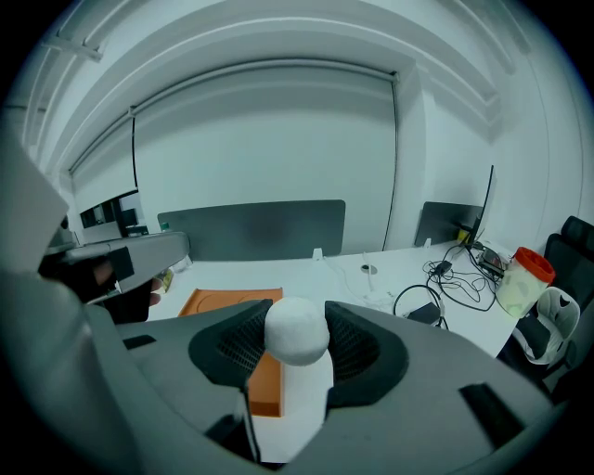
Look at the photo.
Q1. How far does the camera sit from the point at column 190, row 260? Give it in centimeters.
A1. roughly 58.0cm

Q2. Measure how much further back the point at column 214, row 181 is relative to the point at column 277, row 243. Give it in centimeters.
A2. roughly 13.3cm

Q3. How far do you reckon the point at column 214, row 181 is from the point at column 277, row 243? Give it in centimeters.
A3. roughly 53.4cm

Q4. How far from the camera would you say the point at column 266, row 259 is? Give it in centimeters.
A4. roughly 60.8cm

